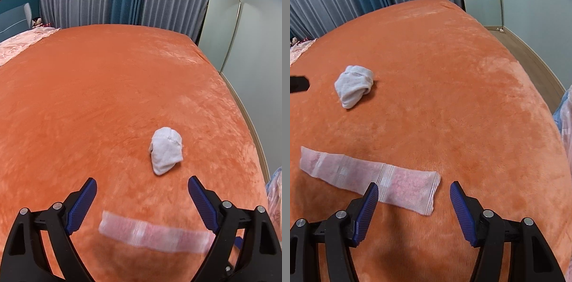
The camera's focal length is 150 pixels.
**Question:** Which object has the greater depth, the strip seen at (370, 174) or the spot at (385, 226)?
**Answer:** The strip seen at (370, 174)

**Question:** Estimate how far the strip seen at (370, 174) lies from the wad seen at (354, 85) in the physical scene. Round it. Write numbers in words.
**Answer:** Fourteen centimetres

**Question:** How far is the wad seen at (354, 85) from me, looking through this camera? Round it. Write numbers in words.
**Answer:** Nineteen centimetres

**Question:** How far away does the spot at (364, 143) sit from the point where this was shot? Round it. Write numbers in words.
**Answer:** Sixteen centimetres

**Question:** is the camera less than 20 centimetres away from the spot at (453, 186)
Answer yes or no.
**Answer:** Yes

